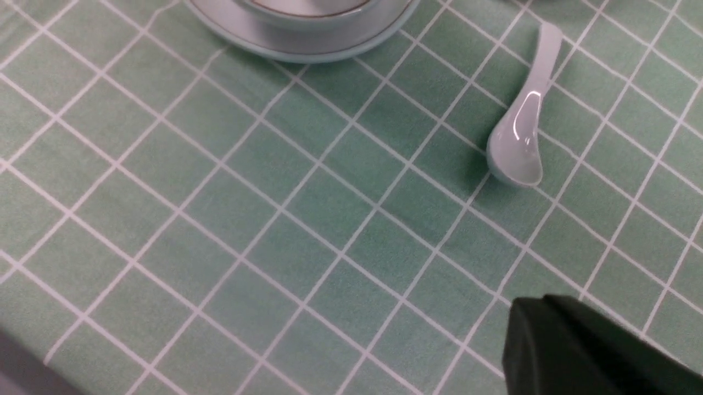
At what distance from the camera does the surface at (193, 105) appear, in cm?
32.3 cm.

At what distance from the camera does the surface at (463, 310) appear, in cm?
31.8 cm.

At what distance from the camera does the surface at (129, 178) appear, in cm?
30.6 cm.

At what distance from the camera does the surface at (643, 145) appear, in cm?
36.8 cm.

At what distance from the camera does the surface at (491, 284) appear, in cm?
32.5 cm.

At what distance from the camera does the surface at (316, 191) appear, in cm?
32.2 cm.

